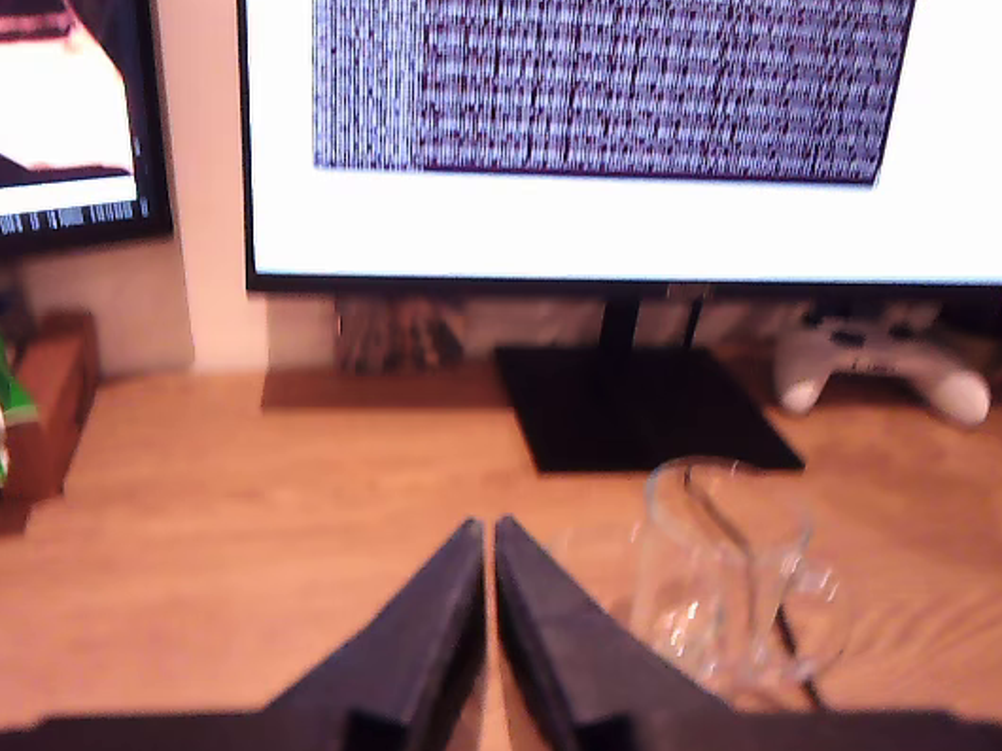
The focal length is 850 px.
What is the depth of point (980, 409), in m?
0.647
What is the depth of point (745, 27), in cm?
48.3
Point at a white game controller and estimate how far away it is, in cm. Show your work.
Pixel: (827, 347)
Edge pixels: (776, 363), (981, 377)
Apparent size = √((981 - 776)² + (377 - 363)²) = 205 px
Actual size ≈ 15.3 cm
Distance = focal length · actual size / apparent size = 850 · 15.3 / 205 = 63.4 cm
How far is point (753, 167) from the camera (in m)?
0.521
